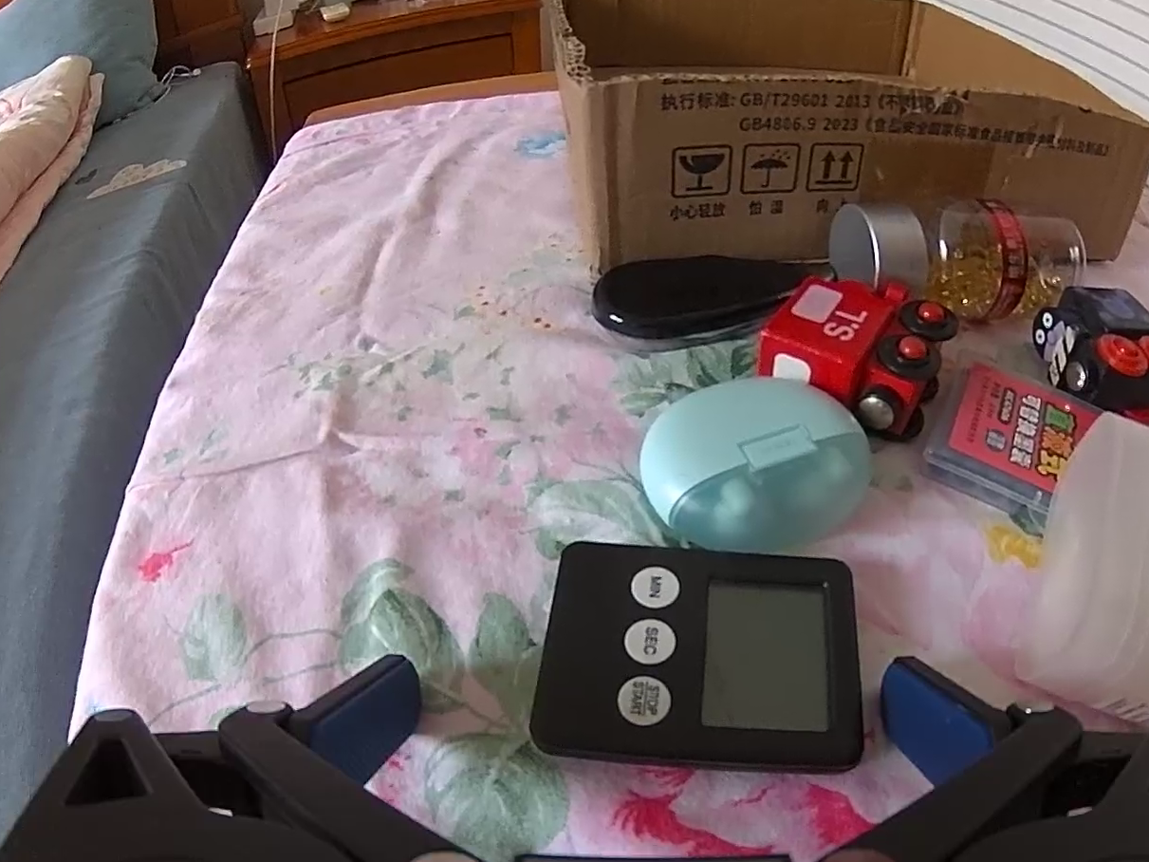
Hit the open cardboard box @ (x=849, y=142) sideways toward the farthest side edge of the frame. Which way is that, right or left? Left
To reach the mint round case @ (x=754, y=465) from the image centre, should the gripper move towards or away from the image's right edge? Towards
